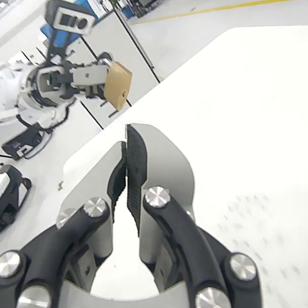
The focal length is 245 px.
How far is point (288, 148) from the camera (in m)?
0.283
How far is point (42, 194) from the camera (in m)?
2.401
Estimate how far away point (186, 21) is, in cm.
392.0
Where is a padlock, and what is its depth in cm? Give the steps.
Position in the image: (117, 83)
Edges: (105, 83), (130, 89)
Span in pixels = sqrt((130 - 105)**2 + (89 - 83)**2) = 26 px
Real span ~ 3.0 cm
Depth = focal length * real span / span in pixels = 245 * 3.0 / 26 = 28.3 cm
